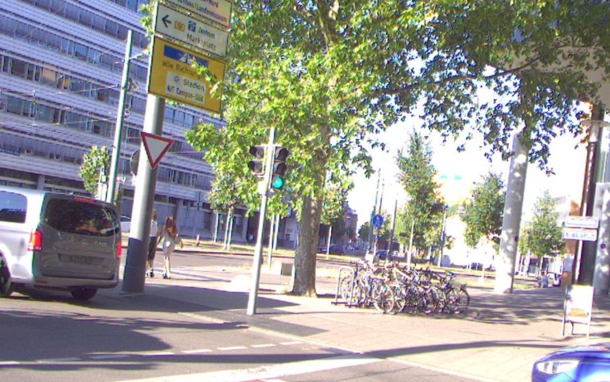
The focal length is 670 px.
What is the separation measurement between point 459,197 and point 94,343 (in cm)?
4240

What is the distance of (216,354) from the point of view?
890 centimetres

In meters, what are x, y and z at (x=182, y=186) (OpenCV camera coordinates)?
(-14.21, -0.40, 80.58)

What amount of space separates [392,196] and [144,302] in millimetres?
40048

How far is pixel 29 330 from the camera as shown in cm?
909

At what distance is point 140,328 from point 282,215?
5900 mm

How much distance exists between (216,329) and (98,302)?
306 centimetres

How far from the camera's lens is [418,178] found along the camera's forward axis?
37794mm

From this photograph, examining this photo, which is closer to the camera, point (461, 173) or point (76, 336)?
point (76, 336)

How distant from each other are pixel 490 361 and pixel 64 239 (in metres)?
7.25

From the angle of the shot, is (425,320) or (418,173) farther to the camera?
(418,173)

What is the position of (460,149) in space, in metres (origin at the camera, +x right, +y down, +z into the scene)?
(4.15, -1.05, 17.79)

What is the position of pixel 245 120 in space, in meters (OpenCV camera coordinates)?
(-1.50, -1.72, 17.69)

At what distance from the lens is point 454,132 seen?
17.9 meters

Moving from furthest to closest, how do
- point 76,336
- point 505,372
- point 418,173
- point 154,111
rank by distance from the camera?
1. point 154,111
2. point 418,173
3. point 505,372
4. point 76,336

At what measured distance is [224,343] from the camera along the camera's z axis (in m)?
10.1

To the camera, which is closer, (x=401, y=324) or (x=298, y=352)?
(x=298, y=352)

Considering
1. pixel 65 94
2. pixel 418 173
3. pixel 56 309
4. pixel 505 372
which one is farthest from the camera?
pixel 65 94

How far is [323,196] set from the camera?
15.7 meters

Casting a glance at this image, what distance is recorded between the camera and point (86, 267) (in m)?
11.8

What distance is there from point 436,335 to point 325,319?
2.26 meters

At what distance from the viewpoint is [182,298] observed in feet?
48.5

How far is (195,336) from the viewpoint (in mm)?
10439
